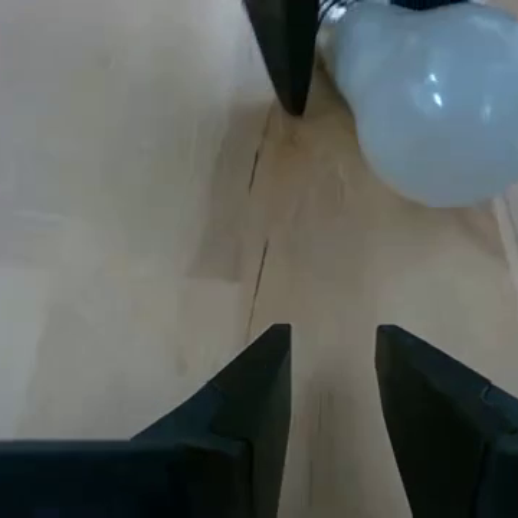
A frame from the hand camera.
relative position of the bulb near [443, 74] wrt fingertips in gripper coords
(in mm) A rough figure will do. Right by 31 mm, up by 61 mm, forward by 41 mm
